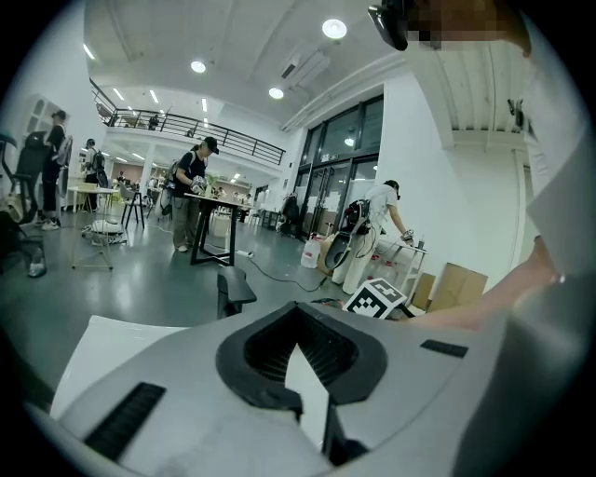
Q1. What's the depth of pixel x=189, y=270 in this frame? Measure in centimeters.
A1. 120.7 cm, roughly.

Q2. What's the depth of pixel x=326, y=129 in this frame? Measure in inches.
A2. That's 175.3 in.

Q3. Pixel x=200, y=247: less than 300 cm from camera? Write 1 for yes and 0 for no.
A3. 1

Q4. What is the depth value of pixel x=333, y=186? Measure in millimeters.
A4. 3824 mm, roughly.

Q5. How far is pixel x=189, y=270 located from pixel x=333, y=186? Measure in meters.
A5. approx 3.816 m

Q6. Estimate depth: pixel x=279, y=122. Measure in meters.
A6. Depth: 5.504 m.

